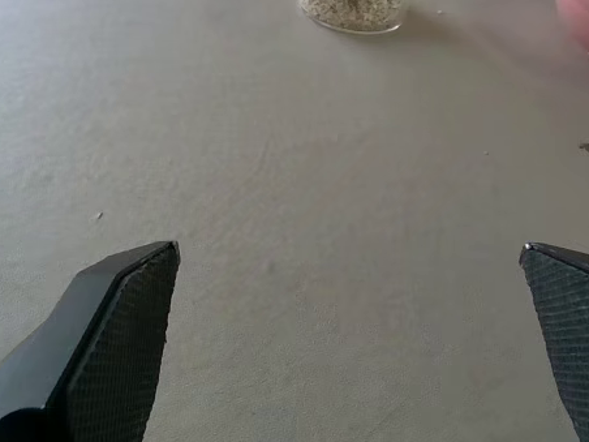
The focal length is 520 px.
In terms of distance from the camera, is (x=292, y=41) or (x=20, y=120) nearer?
(x=20, y=120)

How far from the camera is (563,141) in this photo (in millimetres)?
229

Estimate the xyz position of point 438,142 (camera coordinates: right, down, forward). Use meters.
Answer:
(0.061, -0.033, 0.218)

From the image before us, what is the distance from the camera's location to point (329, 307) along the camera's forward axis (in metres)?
0.160

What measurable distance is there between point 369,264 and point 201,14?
0.541 ft

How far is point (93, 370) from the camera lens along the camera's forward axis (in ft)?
0.209

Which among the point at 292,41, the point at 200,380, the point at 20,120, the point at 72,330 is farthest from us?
the point at 292,41

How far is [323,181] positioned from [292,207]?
19 mm

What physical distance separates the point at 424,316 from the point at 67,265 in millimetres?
112

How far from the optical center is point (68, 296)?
0.073 meters

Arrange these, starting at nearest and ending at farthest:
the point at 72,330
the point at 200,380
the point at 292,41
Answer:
the point at 72,330 < the point at 200,380 < the point at 292,41

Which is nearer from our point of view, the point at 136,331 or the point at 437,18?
the point at 136,331

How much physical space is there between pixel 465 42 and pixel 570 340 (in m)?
0.228

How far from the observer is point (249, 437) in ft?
0.430

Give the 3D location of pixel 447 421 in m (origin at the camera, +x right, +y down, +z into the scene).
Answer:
(0.042, 0.056, 0.141)

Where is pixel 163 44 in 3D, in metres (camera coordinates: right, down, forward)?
(-0.061, -0.082, 0.240)

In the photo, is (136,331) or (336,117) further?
(336,117)

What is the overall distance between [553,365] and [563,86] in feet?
0.698

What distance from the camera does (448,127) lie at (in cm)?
22.6

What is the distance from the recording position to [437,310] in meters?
0.164

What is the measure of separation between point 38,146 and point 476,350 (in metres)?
0.167

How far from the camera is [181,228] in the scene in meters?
0.172

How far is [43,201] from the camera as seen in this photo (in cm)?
17.2
